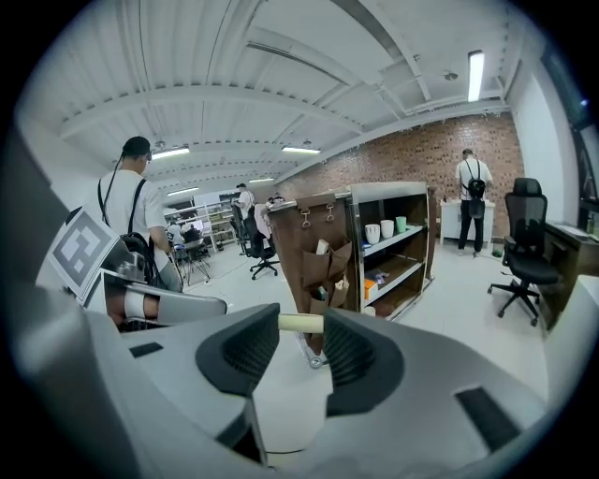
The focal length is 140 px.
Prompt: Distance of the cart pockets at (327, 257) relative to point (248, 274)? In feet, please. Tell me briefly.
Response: About 7.6 ft, straight-line.

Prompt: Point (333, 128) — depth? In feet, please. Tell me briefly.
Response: Looks like 9.6 ft.

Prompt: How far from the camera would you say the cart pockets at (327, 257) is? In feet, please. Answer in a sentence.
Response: The depth is 1.6 ft.

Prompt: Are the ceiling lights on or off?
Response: Switched on

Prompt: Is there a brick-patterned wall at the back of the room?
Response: Yes, there is.

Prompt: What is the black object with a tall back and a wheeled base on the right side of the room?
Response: It is an office chair.

